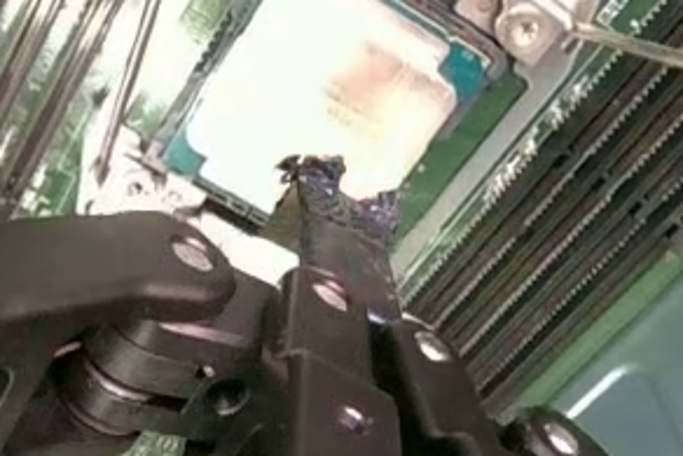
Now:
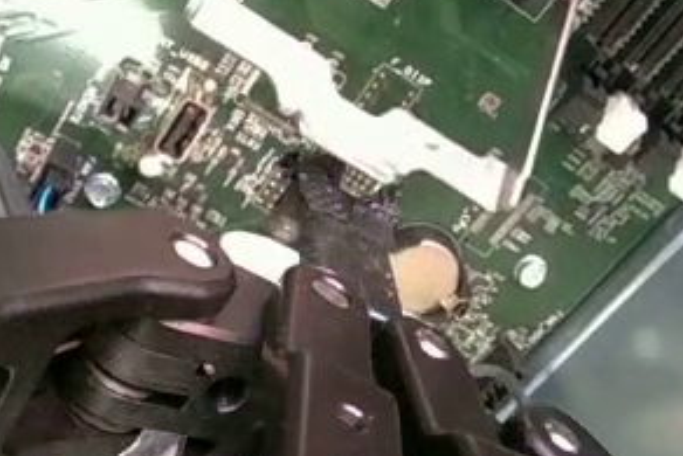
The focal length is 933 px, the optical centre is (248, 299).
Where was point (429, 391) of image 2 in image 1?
on the gripper
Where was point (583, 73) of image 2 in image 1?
hidden
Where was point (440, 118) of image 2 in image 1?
hidden
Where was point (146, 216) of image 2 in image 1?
on the gripper
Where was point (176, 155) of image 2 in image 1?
hidden
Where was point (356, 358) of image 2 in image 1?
on the gripper
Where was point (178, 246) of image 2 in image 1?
on the gripper
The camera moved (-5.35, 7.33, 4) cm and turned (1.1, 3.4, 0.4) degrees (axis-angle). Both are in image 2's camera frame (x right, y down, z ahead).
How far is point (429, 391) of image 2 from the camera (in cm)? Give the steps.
Match in image 1: it moves with the camera, so can't triangulate
Depth: about 11.8 cm
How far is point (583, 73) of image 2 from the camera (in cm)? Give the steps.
Match in image 1: hidden, so can't triangulate
Depth: about 17.8 cm
